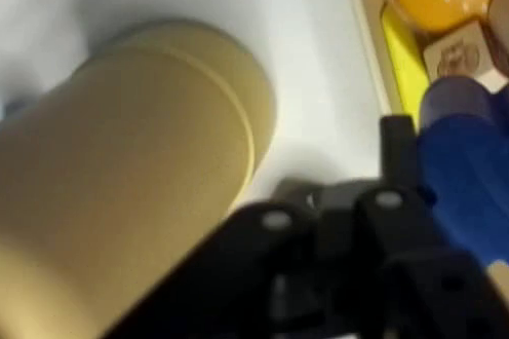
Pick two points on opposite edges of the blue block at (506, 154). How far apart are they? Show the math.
Real span ≈ 4.1 cm
Edges: (505, 264), (507, 86)
Apparent span = √((507 - 505)² + (264 - 86)²) = 178 px
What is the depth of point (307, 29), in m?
0.368
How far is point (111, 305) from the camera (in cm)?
21.8
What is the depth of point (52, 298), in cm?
20.1
